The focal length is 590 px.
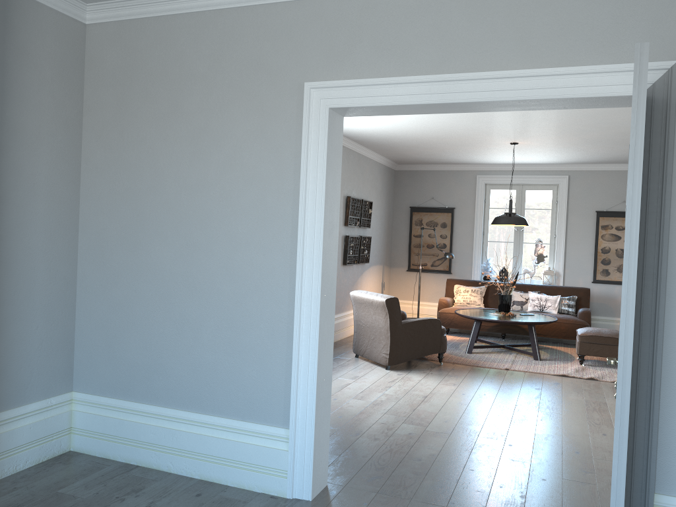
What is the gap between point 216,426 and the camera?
10.8 feet

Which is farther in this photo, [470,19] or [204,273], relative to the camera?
[204,273]

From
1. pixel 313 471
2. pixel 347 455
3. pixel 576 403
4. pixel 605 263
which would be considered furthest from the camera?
pixel 605 263

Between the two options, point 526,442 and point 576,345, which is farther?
point 576,345

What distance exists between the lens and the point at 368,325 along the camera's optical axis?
6.63m

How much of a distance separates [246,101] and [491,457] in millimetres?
2726

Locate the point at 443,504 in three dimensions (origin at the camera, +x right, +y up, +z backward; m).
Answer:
(0.57, -1.36, -3.12)

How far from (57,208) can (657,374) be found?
330 centimetres

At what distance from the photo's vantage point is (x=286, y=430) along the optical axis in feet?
10.3

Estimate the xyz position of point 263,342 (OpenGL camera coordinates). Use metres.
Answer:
(-0.41, -0.51, -3.20)

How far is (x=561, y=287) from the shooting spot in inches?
349

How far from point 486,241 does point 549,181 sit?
1.39 m

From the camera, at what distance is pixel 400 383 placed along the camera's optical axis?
572 cm

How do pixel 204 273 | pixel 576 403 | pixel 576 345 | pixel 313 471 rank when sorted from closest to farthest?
pixel 313 471 → pixel 204 273 → pixel 576 403 → pixel 576 345

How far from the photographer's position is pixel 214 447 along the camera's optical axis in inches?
129

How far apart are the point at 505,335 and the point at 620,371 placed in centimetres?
685

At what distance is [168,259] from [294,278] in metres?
0.82

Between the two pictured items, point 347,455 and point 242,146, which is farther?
point 347,455

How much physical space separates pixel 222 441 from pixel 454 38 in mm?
2443

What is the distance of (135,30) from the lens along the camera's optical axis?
3.51 m

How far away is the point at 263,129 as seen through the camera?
3.20m

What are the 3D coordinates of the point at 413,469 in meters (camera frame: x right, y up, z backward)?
(0.46, -1.34, -3.59)

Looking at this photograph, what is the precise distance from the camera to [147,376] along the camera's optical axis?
137 inches
